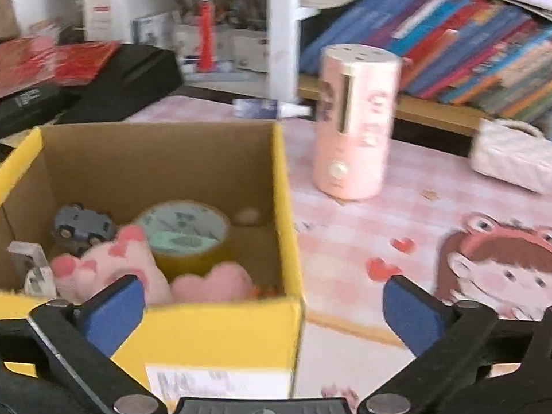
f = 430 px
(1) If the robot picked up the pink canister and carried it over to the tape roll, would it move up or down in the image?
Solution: down
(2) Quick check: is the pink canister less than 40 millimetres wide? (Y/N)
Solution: N.
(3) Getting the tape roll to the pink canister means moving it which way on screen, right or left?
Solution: right
